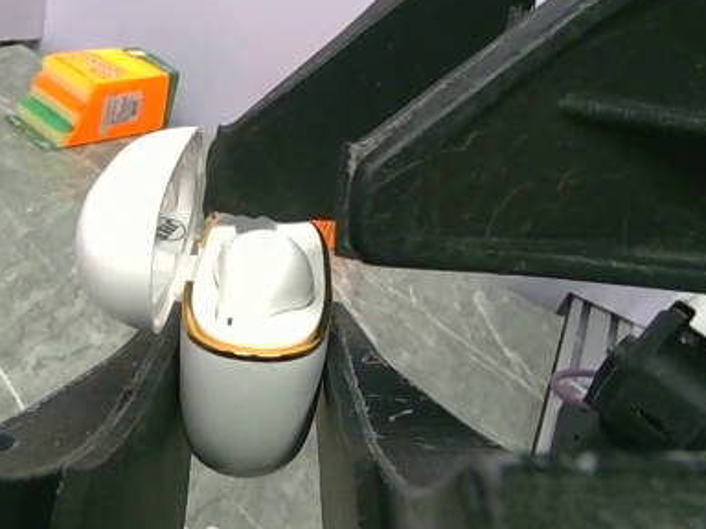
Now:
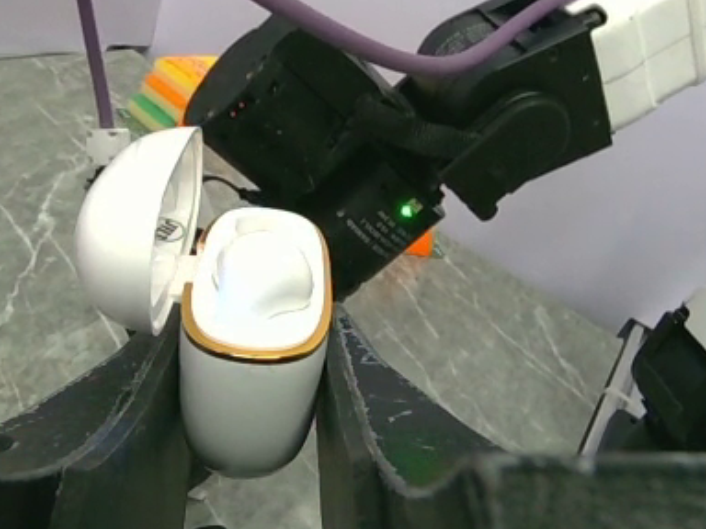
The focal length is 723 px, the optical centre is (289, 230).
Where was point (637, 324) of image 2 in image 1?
[575, 298]
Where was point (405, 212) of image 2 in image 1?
moved
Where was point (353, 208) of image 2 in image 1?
hidden
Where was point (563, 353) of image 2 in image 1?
[506, 341]
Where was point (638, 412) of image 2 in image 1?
[587, 397]
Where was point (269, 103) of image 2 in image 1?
moved
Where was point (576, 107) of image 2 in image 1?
moved
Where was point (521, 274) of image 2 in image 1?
hidden
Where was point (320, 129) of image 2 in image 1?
moved
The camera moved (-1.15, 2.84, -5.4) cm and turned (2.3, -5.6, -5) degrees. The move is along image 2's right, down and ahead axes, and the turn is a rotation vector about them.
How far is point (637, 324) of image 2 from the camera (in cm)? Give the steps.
Match in image 1: (575, 298)
Lens distortion: small
With the camera's turn undone = (575, 298) rotated by (-2.3, 5.6, 5) degrees = (653, 360)
Parallax in y = 360 - 324 = 36 px
Pixels from centre = 360 - 230 = 130 px
Depth = (focal length × move down - pixels from centre × move ahead) / parallax = (723 × 2.84 - 130 × (-5.4)) / 36 = (2053.32 - (-702)) / 36 = 2755.32 / 36 = 76.5 cm
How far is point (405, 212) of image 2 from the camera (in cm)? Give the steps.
Match in image 1: it moved, so can't triangulate
Depth ≈ 31.4 cm
